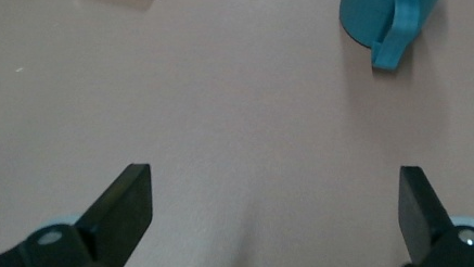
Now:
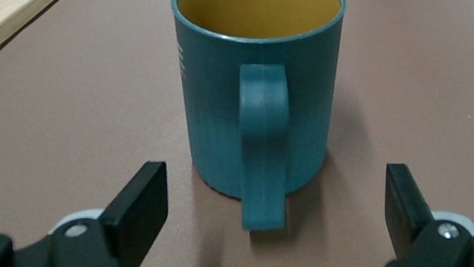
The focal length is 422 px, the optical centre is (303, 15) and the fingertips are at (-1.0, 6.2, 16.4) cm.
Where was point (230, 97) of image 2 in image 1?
[382, 2]
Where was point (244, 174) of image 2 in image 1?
[378, 37]
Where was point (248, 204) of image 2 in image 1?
[381, 55]
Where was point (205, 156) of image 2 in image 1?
[352, 21]
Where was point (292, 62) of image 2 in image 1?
out of view
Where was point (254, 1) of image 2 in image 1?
out of view
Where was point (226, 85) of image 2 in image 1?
out of view
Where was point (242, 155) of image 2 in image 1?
[380, 30]
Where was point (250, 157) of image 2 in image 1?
[390, 36]
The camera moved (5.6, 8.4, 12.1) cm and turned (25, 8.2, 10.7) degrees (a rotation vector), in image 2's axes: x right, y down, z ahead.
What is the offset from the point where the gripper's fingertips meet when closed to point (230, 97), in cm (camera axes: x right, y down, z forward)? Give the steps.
In image 1: (382, 2)
Lens distortion: small
With the camera's turn undone = (382, 2) rotated by (-25, -8.2, -10.7) degrees = (338, 184)
Parallax in x = 338 - 230 = 108 px
Pixels from centre = 338 - 303 = 35 px
Depth = (focal length * move right - pixels from centre * move ahead) / parallax = (422 * 5.6 - 35 * 12.1) / 108 = (2363.2 - 423.5) / 108 = 1939.7 / 108 = 18.0 cm
Right of the camera = (x - centre x) * depth / focal length = (230 - 303) * 18.0 / 422 = -3.1 cm
Down from the camera = (y - centre y) * depth / focal length = (97 - 15) * 18.0 / 422 = 3.5 cm
Offset = (right, down, depth) - fingertips = (-3.1, 3.5, 18.0) - (-1.0, 6.2, 16.4) = (-2.1, -2.7, 1.6) cm
Would closing now pinch that exact spot? no
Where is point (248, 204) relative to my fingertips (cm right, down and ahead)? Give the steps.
In image 1: (381, 55)
Lens distortion: small
With the camera's turn undone = (381, 55) rotated by (-25, -8.2, -10.7) degrees = (351, 246)
Parallax in x = 351 - 248 = 103 px
Pixels from centre = 351 - 303 = 48 px
Depth = (focal length * move right - pixels from centre * move ahead) / parallax = (422 * 5.6 - 48 * 12.1) / 103 = (2363.2 - 580.8) / 103 = 1782.4 / 103 = 17.3 cm
Right of the camera = (x - centre x) * depth / focal length = (248 - 303) * 17.3 / 422 = -2.3 cm
Down from the camera = (y - centre y) * depth / focal length = (204 - 15) * 17.3 / 422 = 7.7 cm
Offset = (right, down, depth) - fingertips = (-2.3, 7.7, 17.3) - (-1.0, 6.2, 16.4) = (-1.3, 1.5, 0.9) cm
Would closing now pinch that exact spot? maybe
